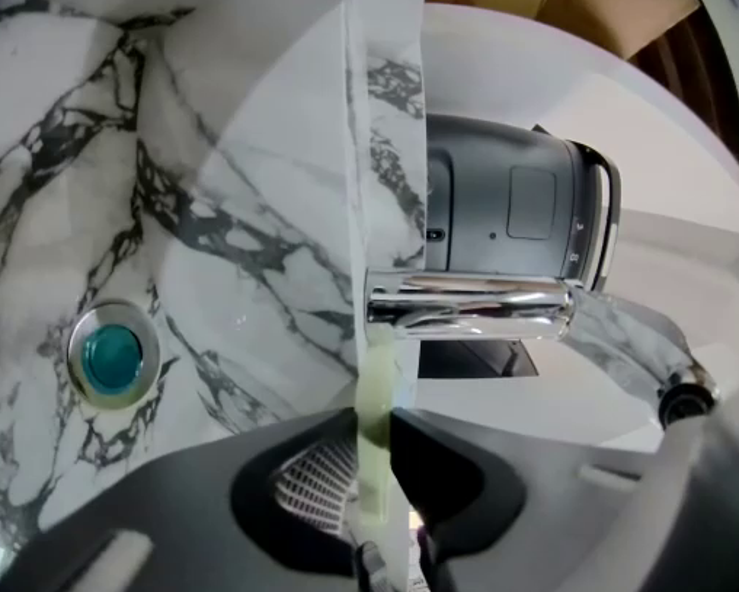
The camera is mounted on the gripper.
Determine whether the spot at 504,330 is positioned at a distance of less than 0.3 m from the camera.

yep

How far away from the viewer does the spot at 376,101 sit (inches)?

4.9

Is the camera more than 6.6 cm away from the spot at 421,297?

yep

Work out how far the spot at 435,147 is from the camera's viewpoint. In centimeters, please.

38.6

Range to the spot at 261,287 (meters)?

0.095

